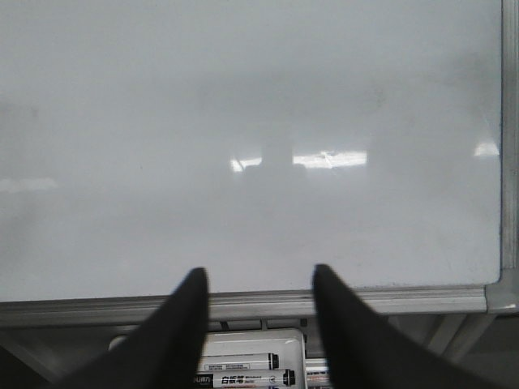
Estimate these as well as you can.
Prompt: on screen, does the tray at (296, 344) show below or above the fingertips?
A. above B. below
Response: B

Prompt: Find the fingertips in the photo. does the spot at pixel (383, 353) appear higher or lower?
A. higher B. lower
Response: B

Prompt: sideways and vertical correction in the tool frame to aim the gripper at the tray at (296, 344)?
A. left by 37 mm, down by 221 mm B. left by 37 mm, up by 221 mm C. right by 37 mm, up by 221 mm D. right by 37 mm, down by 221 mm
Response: D

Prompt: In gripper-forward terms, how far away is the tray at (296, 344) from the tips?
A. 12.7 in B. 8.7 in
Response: B

